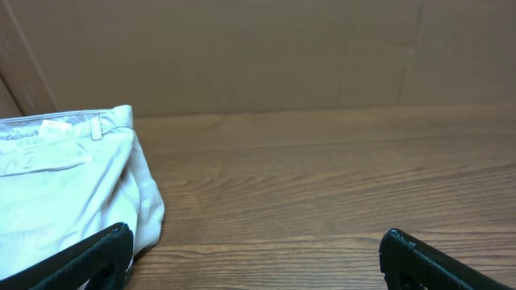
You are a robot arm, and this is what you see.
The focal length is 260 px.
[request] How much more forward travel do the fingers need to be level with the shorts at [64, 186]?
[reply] The shorts at [64, 186] is 153 mm ahead.
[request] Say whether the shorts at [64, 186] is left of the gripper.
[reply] Yes.
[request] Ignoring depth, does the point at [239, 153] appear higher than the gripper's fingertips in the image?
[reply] Yes.
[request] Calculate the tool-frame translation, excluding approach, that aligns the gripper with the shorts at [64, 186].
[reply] Go 202 mm left and 85 mm down.
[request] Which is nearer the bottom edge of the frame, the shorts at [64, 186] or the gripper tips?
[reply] The gripper tips are closer to the bottom edge than the shorts at [64, 186].
